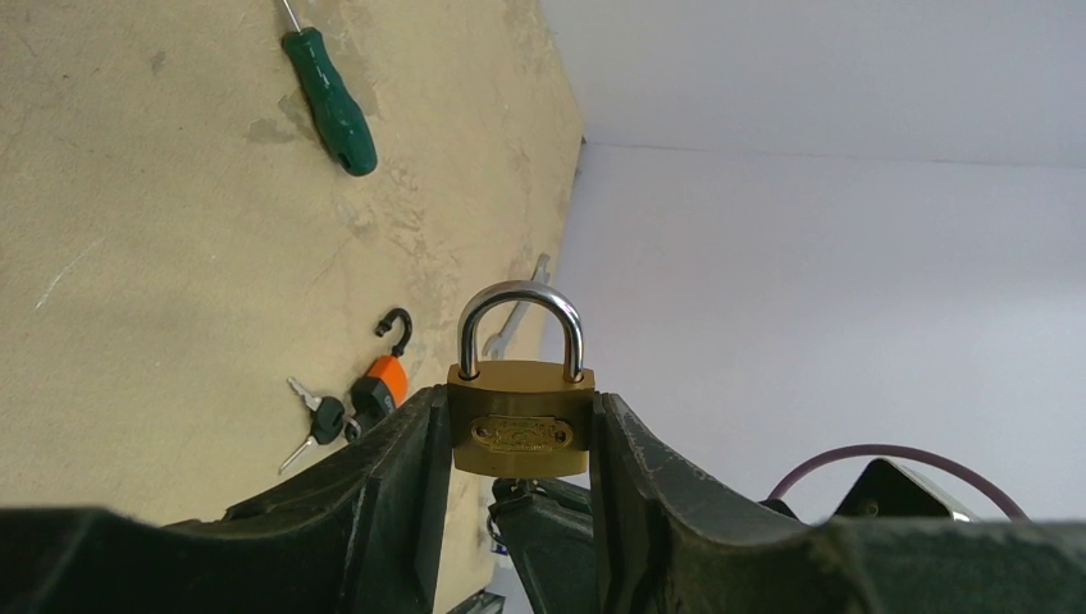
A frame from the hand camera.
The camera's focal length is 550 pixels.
1. Tapping the key at (325, 406) on its left edge sends it which way, toward the centre or away from the centre of the image?
[a] away from the centre [b] toward the centre
[b] toward the centre
2. After a pan to centre the key at (325, 406) that stops halfway, on which side of centre does the key at (325, 406) remain, left or right?
[a] left [b] right
[a] left
